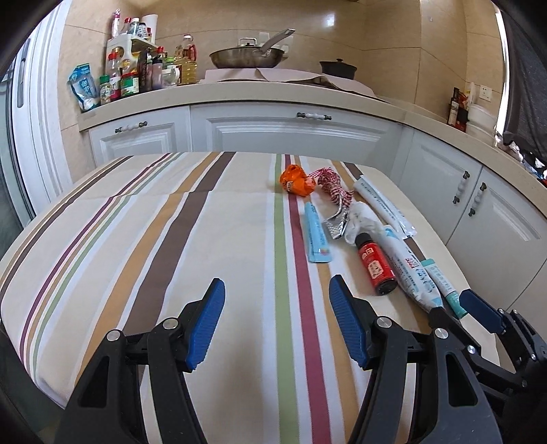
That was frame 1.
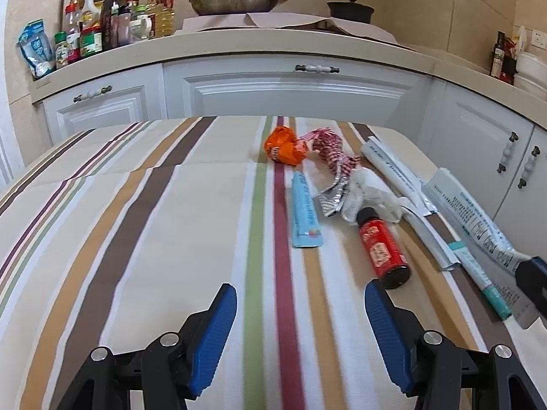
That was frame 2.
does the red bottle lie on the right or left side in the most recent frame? Right.
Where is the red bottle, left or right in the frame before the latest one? Right.
